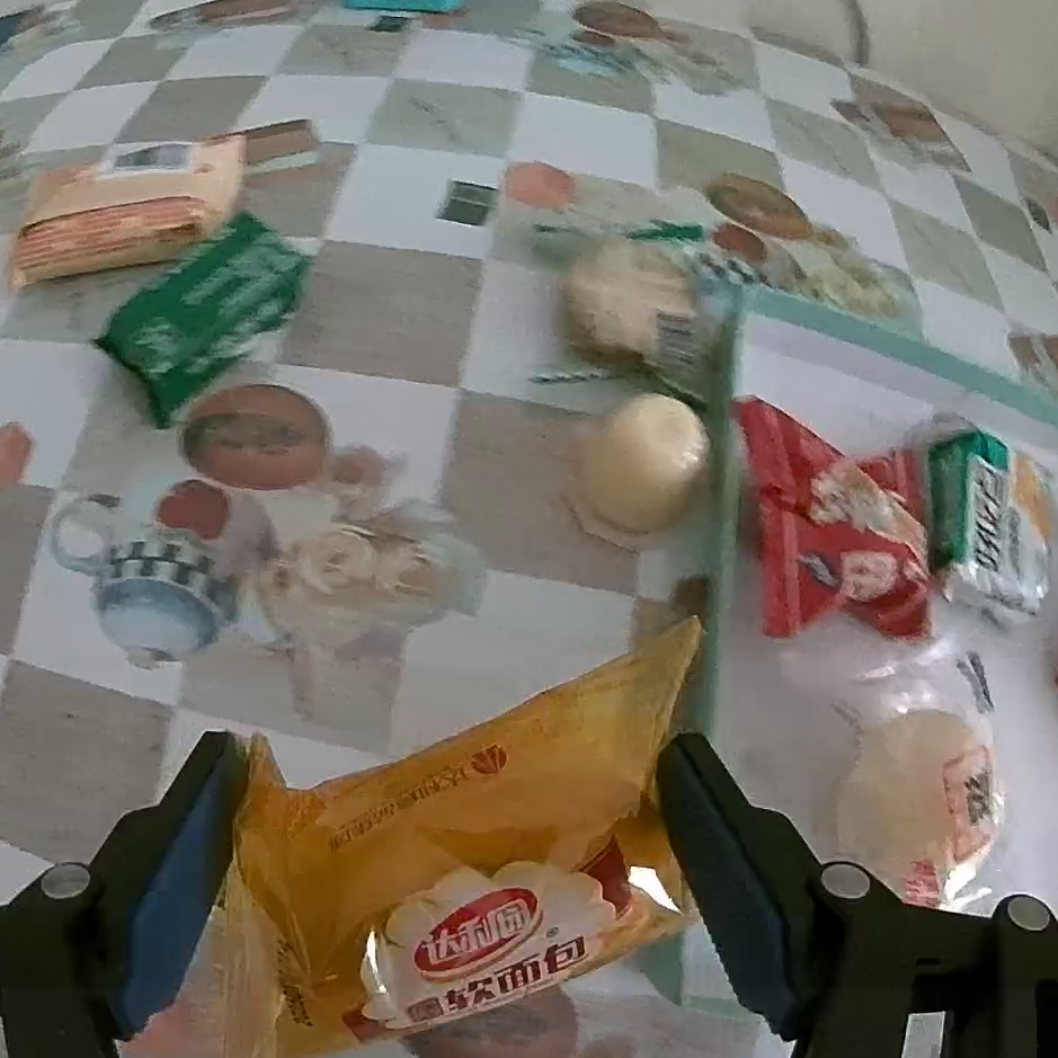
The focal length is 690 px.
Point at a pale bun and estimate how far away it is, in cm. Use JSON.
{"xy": [648, 459], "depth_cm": 19.4}
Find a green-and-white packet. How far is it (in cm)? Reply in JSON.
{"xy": [990, 510], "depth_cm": 19.6}
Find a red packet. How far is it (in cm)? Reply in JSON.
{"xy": [835, 523], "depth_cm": 18.5}
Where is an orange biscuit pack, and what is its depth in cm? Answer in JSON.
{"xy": [124, 205], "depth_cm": 23.1}
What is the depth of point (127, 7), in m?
0.33
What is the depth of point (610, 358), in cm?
22.9
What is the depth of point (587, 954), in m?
0.10
